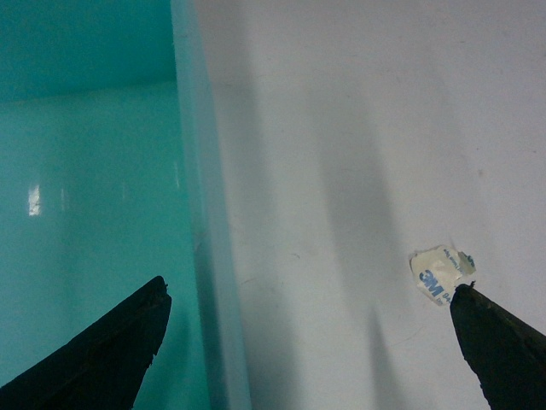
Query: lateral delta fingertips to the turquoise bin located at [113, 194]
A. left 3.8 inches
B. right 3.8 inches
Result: A.
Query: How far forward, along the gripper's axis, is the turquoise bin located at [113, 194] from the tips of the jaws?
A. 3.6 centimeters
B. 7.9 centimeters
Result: B.
